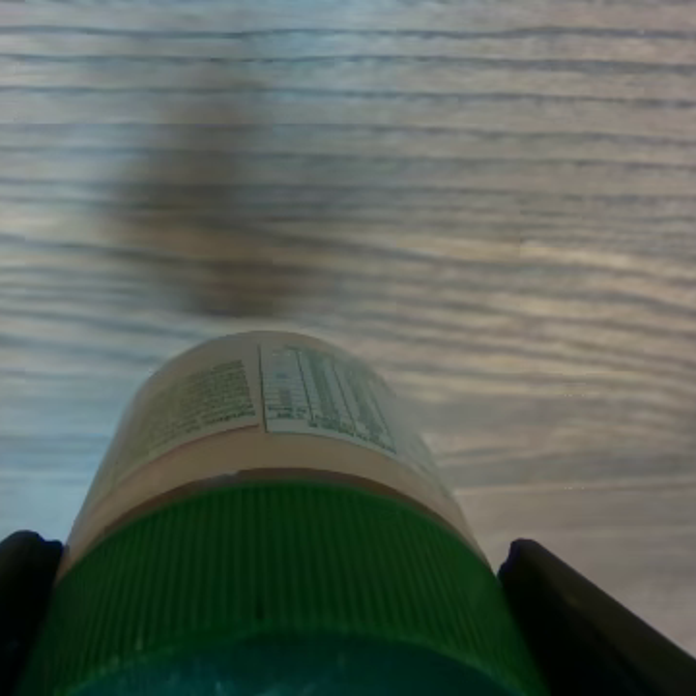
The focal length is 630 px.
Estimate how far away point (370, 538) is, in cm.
7.2
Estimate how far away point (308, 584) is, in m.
0.07
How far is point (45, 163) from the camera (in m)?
0.17
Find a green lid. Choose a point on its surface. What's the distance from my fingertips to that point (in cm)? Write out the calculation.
Where the fingertips would meet: pixel (267, 571), depth: about 9.5 cm
Green lid: pixel (275, 580), depth: about 6.6 cm
Forward = object depth - fingertip depth = 6.6 - 9.5 = -2.9 cm
Right of the fingertips: about 0.1 cm
Down from the fingertips: about -0.9 cm
Straight-line distance = sqrt(forward^2 + right^2 + down^2) = sqrt((-2.9)^2 + 0.1^2 + (-0.9)^2) = 3.0 cm
